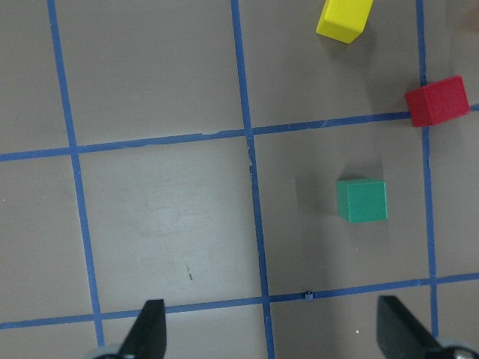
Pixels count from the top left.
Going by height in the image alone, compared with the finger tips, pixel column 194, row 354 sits lower.
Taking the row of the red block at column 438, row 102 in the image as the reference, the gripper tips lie below it.
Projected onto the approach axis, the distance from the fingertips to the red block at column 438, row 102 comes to 28 cm.
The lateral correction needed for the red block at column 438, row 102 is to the right.
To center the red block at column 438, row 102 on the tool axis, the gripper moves 23 cm right and 12 cm up.
